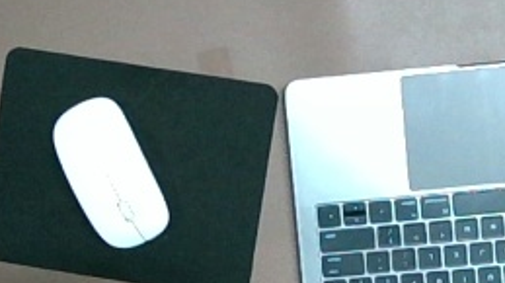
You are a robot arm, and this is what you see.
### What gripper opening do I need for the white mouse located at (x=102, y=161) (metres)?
Approx. 0.056 m.

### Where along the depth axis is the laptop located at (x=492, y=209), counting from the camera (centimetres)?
Approx. 54.6 cm.

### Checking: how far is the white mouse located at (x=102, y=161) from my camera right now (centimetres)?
Approx. 54.0 cm.

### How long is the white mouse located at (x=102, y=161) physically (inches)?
Approx. 4.4 in.

